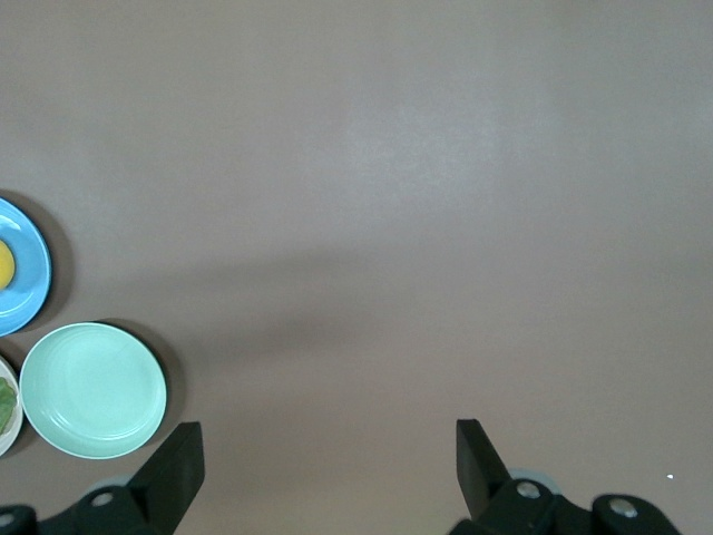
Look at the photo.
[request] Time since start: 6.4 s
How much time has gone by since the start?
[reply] 6.4 seconds
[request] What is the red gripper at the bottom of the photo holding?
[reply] The gripper is black, not red, and it isn't holding anything.
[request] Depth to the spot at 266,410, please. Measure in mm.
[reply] 617
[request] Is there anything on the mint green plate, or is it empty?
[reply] It is empty.
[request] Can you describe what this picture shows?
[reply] A few round dishes sit at the left of a plain grayish-beige surface, with two black gripper fingers at the bottom edge.
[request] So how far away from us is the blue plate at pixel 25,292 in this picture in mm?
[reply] 572
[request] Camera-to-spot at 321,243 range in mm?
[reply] 580
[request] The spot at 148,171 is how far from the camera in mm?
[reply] 564
